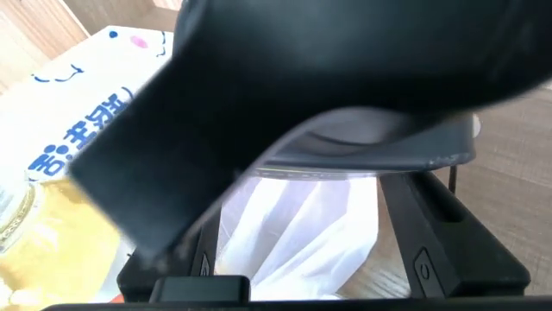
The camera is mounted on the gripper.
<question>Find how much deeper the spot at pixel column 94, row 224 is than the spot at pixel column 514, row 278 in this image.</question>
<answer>6.3 centimeters</answer>
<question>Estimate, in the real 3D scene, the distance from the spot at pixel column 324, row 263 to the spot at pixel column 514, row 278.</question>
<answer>14.0 centimeters</answer>
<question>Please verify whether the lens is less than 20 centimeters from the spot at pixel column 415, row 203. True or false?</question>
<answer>true</answer>
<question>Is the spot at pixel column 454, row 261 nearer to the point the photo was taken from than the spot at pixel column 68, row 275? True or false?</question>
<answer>true</answer>
